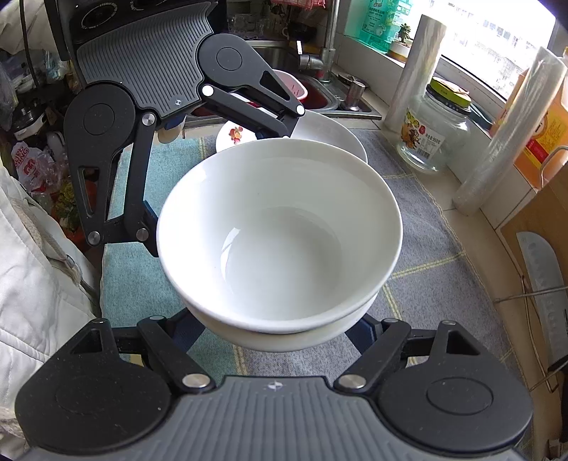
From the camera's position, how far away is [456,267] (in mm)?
279

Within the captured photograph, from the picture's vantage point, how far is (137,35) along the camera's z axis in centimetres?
10.1

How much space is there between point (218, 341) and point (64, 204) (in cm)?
142.4

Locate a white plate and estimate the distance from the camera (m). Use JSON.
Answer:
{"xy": [330, 133], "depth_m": 0.338}

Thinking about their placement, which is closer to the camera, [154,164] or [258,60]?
[258,60]

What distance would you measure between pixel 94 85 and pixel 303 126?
0.30 metres

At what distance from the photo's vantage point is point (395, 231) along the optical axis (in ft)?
0.33

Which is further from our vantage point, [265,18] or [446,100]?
[265,18]

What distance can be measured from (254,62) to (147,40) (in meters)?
0.07

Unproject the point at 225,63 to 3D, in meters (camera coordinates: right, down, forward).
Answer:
(-0.030, -0.112, 0.135)

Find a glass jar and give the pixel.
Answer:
(438, 135)

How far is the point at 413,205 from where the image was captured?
0.33m

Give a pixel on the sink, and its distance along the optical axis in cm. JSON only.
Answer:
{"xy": [319, 99], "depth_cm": 50.2}

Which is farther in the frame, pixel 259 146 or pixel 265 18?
pixel 265 18

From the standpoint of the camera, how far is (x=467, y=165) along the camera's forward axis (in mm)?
364

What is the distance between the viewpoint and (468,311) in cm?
24.4

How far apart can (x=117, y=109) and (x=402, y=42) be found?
675 mm

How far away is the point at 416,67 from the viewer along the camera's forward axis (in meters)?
0.34

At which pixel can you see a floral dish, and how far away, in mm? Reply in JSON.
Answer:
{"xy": [232, 137], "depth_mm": 313}

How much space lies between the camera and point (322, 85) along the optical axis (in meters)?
0.55

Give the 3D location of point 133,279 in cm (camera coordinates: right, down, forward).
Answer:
(-13.7, 3.5, 22.9)
